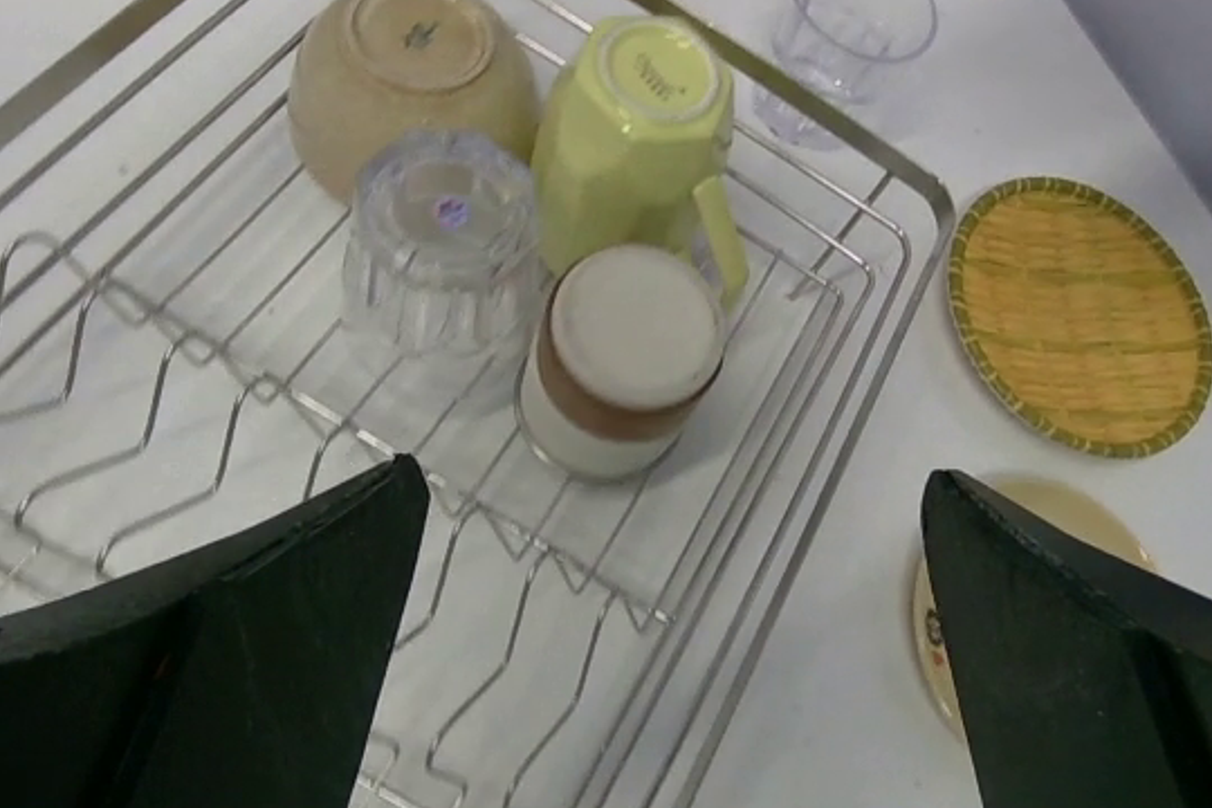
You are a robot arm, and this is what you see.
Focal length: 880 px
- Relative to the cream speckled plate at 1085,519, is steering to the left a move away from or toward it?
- Away from
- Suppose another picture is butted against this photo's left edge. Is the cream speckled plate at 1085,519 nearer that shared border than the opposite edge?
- No
